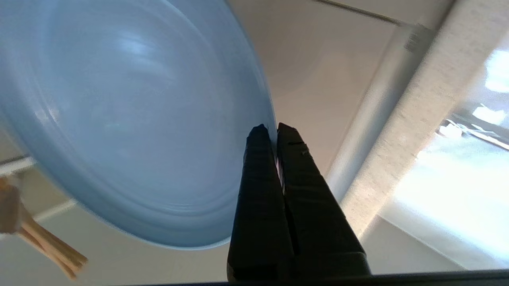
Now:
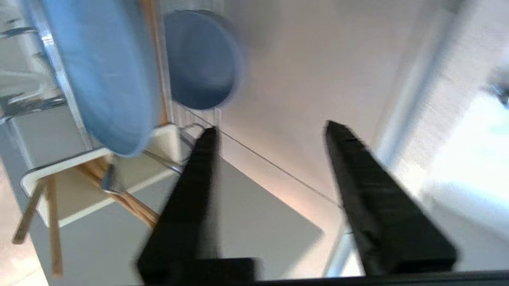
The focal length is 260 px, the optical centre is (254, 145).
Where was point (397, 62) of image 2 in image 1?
[361, 96]
